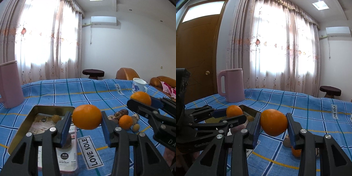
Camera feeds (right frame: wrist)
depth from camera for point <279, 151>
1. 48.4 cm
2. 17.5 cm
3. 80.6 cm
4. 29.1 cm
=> 2
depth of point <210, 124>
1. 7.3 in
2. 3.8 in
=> 2
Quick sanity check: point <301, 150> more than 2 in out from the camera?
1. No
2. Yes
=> 2
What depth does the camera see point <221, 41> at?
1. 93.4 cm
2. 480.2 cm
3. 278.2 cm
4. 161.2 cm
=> 1
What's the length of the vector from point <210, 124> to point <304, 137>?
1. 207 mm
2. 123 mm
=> 2
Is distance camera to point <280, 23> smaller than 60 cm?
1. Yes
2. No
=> 2
